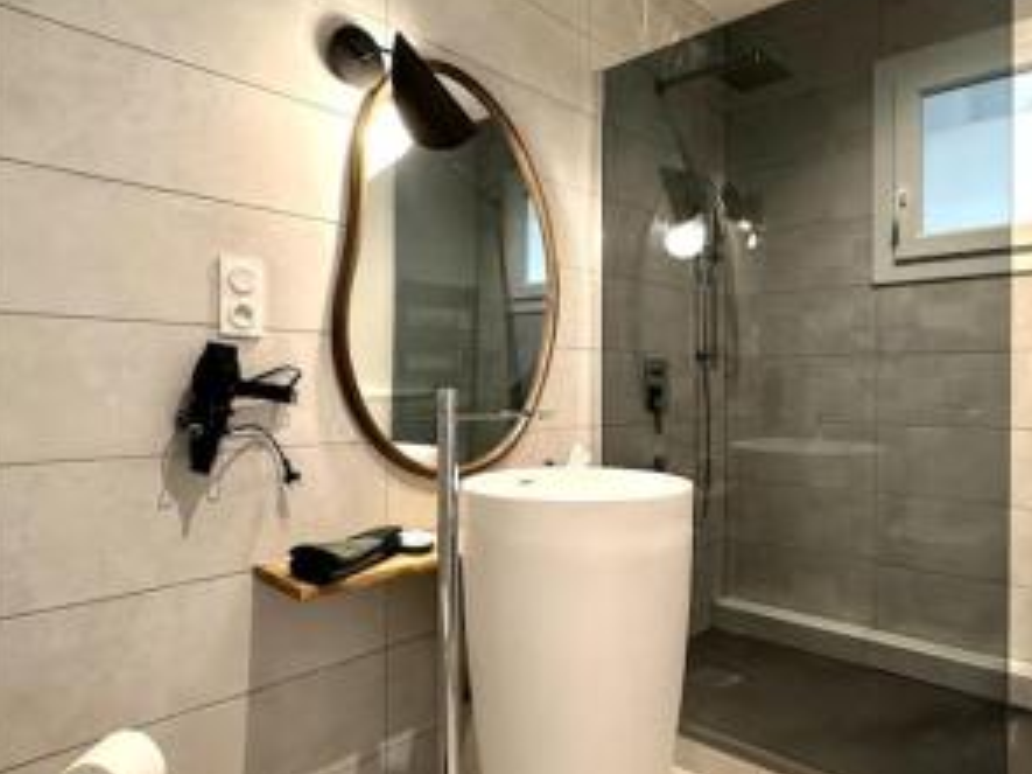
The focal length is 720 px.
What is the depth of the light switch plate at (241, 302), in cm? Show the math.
Endpoints: (241, 256), (241, 339)
True size ~ 15.7 cm
Apparent size = 339 - 256 = 83 px
Depth = focal length * true size / apparent size = 720 * 15.7 / 83 = 136.2 cm
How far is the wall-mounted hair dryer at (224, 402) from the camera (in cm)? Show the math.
Endpoints: (210, 339), (210, 474)
True size ~ 24.0 cm
Apparent size = 474 - 339 = 135 px
Depth = focal length * true size / apparent size = 720 * 24.0 / 135 = 128.0 cm
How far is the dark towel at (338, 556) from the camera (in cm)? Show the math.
Endpoints: (288, 569), (403, 545)
True size ~ 21.5 cm
Apparent size = sqrt((403 - 288)**2 + (569 - 545)**2) = 117 px
Depth = focal length * true size / apparent size = 720 * 21.5 / 117 = 132.3 cm
